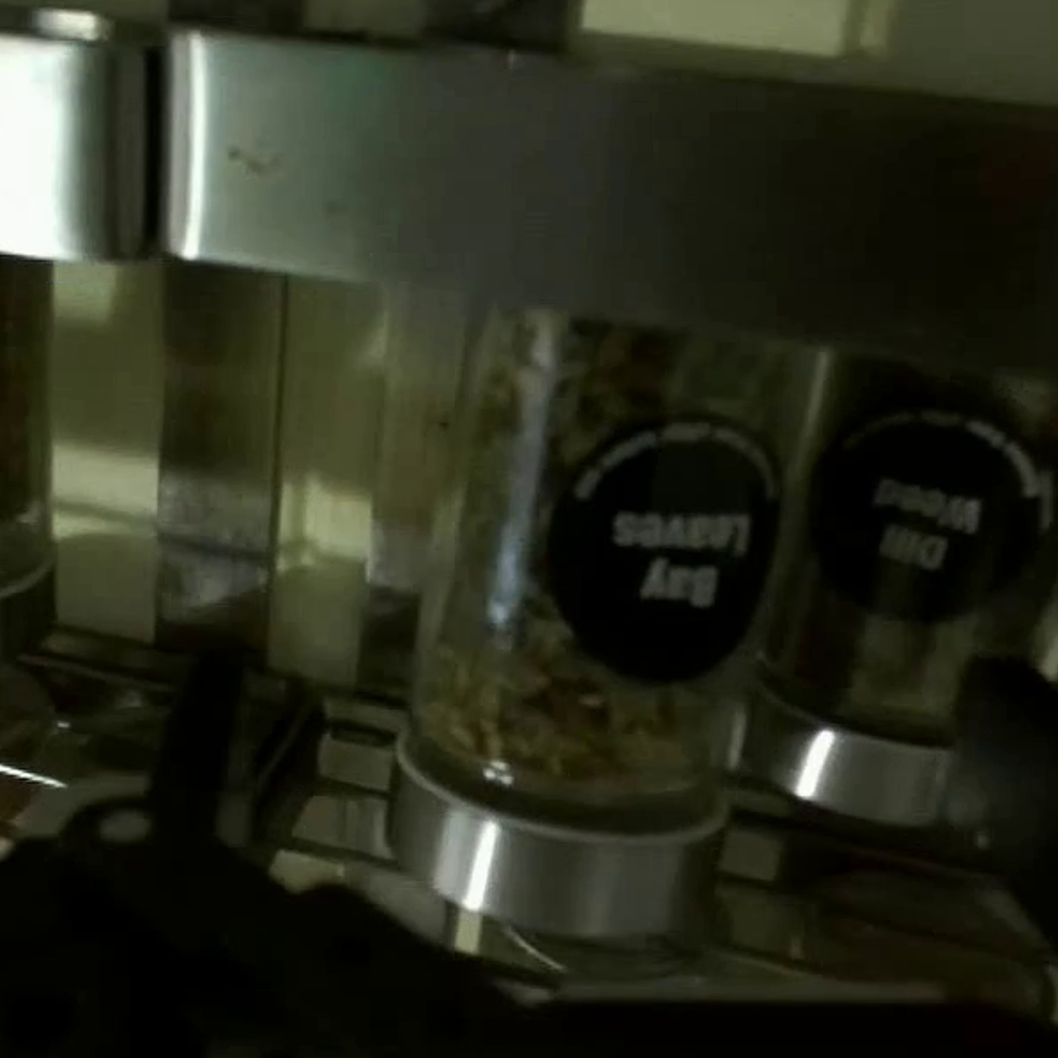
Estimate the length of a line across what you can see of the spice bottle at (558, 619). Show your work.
Physical size ≈ 3.8 cm
Edge pixels: (428, 596), (738, 652)
Size in pixels = sqrt((738 - 428)^2 + (652 - 596)^2) = 315 px
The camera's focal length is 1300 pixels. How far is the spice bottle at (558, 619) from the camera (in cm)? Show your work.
Distance = focal length * physical size / size in pixels = 1300 * 3.8 / 315 = 15.7 cm
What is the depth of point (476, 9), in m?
0.205
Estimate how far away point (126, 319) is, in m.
0.249
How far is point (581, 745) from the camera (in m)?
0.154
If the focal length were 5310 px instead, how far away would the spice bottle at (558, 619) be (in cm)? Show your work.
Distance = focal length * physical size / size in pixels = 5310 * 3.8 / 315 = 64.1 cm
